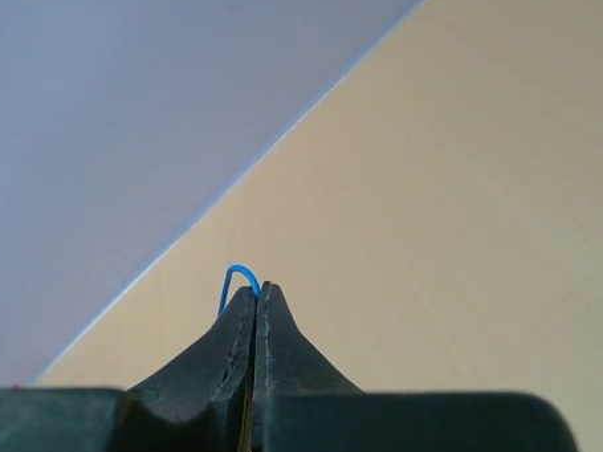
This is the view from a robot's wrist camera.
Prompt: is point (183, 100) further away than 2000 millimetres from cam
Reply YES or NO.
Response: NO

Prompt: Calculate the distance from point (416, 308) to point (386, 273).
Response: 49 millimetres

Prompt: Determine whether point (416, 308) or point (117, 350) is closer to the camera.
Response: point (416, 308)

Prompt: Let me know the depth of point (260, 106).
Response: 706 millimetres

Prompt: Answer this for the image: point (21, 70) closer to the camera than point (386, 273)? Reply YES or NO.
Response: NO

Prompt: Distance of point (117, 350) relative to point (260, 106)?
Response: 382 millimetres

